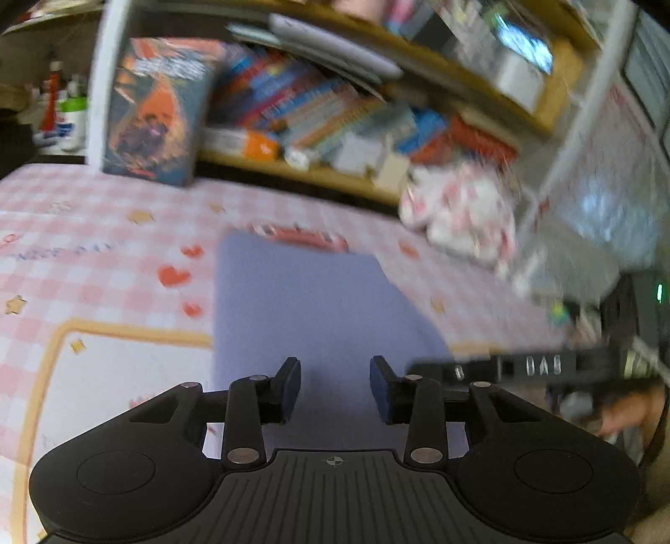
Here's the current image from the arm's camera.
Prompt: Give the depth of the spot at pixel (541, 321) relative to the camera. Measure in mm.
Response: 497 mm

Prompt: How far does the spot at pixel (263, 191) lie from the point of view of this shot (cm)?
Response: 49.8 cm

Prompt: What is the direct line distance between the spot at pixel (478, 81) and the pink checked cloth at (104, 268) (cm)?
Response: 63.8 cm

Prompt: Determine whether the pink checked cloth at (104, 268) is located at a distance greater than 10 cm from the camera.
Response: yes

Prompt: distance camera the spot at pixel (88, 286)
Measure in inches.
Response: 9.0 in

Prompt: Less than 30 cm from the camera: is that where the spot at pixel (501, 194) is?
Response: no

